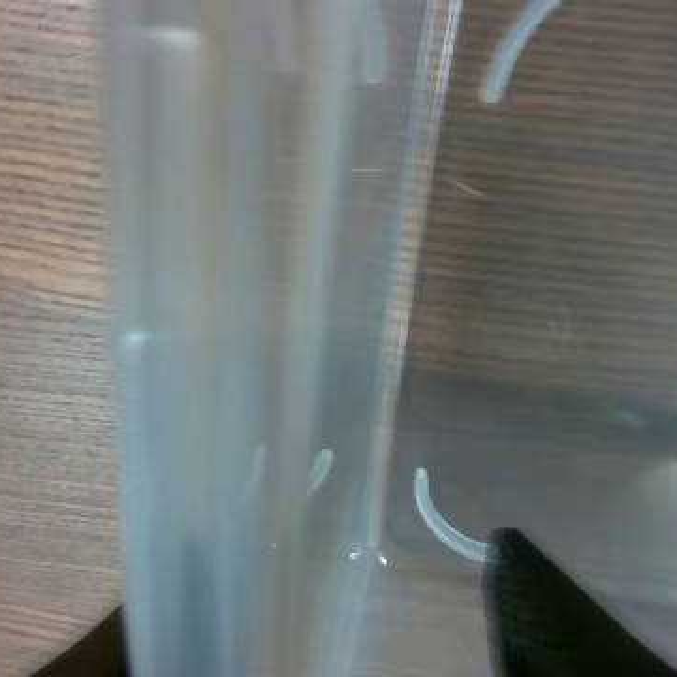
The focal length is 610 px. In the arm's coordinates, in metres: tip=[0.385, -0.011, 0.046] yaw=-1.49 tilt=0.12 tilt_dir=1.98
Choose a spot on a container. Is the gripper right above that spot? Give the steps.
Container: pixel (540, 243)
Going straight down, the gripper lands at: (391, 367)
Gap right in the image ≈ 0.030 m
Gap up in the image ≈ 0.033 m
Image right, in the arm's axes = (cos(yaw), sin(yaw)) = (cos(-1.49), sin(-1.49)) = (0.081, -0.997)
Image up, in the arm's axes = (-sin(yaw), cos(yaw)) = (0.997, 0.081)
Move = gap right × image right + gap up × image up = 0.030 × (0.081, -0.997) + 0.033 × (0.997, 0.081) = (0.035, -0.027) m
Goal = tip + move = (0.385, -0.011) + (0.035, -0.027) = (0.420, -0.038) m
Length of the move = √(0.035² + (-0.027)²) = 0.044 m
Lined up (within 0.02 m)? 0.044 ≥ 0.02, so no
